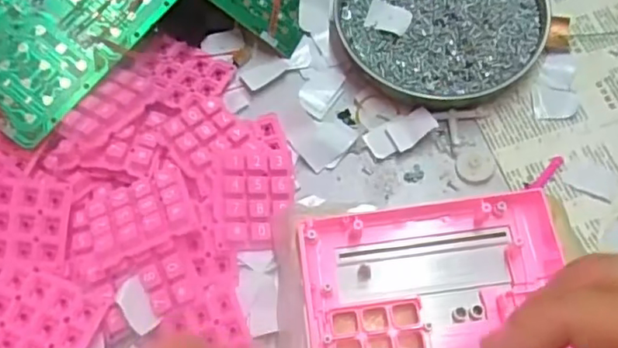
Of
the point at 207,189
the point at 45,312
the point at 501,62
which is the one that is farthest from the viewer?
the point at 501,62

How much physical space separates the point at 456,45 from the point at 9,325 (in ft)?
1.03

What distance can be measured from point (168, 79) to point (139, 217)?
10.4cm

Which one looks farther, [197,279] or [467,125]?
[467,125]

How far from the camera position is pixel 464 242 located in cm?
31.5

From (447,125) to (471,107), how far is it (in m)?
0.02

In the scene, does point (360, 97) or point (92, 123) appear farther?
point (360, 97)

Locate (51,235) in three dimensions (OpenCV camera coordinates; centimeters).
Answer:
(-14.4, 3.5, 32.8)

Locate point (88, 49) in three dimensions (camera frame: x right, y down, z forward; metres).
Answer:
(-0.135, -0.076, 0.357)

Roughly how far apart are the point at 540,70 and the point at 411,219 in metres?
0.15

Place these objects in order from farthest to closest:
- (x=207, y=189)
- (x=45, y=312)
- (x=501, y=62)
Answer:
1. (x=501, y=62)
2. (x=207, y=189)
3. (x=45, y=312)

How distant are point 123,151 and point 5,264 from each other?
87mm

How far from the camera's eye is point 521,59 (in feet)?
1.21

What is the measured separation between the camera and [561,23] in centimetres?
39.8

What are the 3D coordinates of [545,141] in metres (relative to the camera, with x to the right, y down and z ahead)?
(0.148, -0.020, 0.366)

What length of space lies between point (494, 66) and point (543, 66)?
0.121ft

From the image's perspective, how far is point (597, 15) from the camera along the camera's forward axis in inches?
15.73

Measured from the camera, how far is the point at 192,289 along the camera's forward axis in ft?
1.08

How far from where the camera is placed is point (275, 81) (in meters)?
0.39

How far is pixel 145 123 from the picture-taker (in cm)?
35.9

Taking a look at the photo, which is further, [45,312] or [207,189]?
[207,189]

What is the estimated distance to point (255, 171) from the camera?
0.34 m

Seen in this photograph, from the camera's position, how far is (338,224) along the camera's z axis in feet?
1.04
